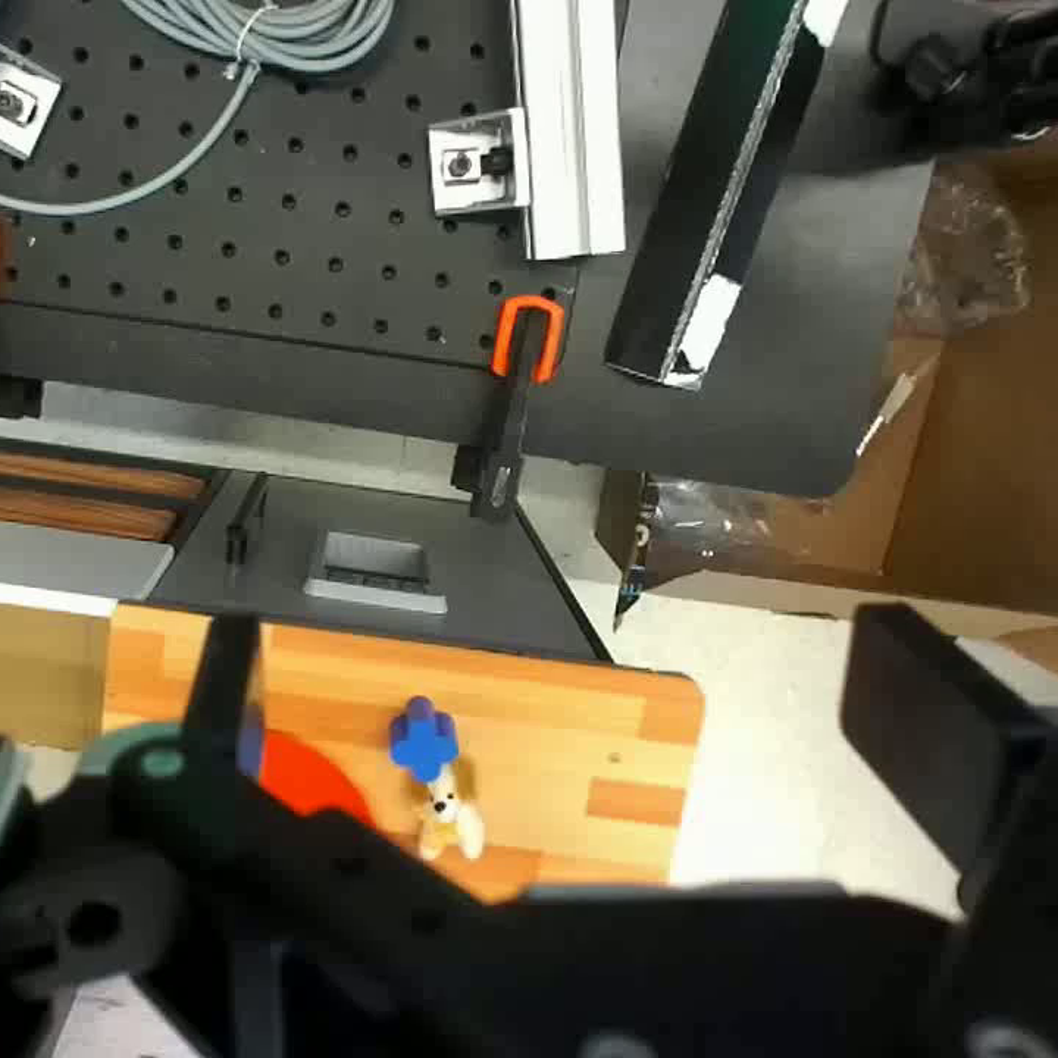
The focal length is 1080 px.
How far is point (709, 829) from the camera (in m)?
1.36
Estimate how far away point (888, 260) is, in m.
0.52
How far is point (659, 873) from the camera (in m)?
0.74
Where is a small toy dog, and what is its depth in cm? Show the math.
Position in the image: (451, 817)
Edge pixels: (451, 764), (451, 844)
Size in pixels = 844 - 764 = 80 px
Physical size: about 5.3 cm
Depth = focal length * physical size / size in pixels = 1080 * 5.3 / 80 = 71.5 cm
